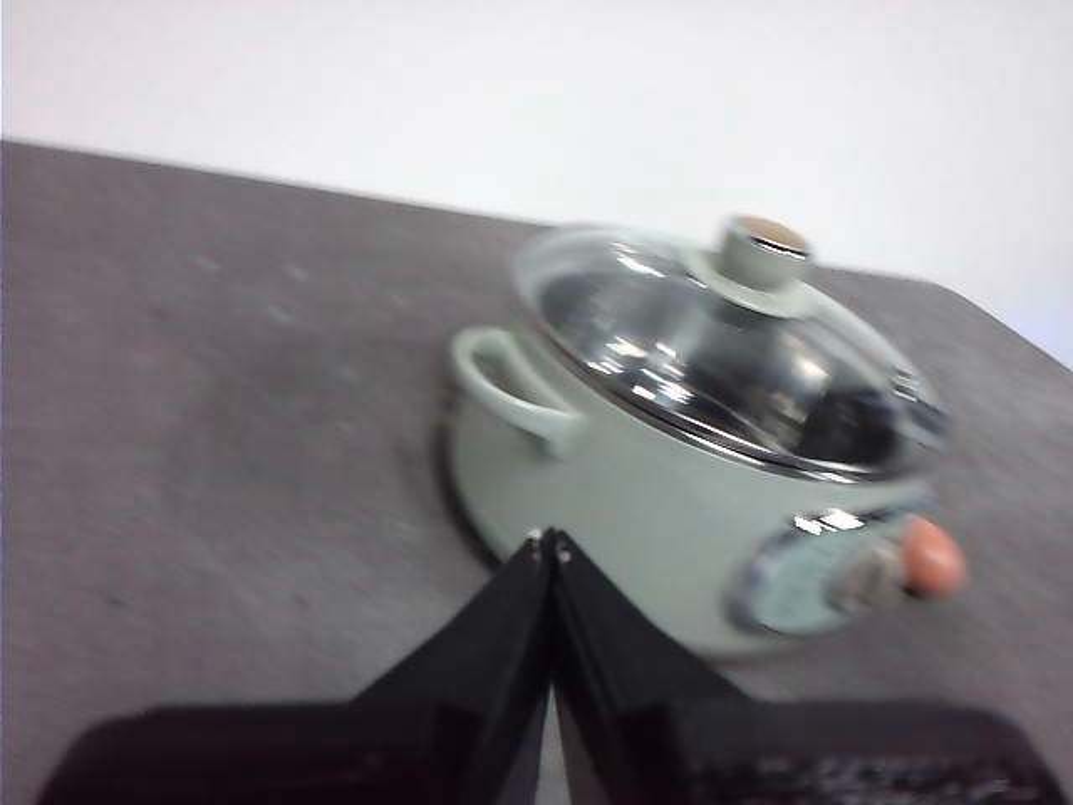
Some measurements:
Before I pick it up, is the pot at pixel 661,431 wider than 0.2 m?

yes

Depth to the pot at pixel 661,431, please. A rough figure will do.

I'd estimate 31 cm.

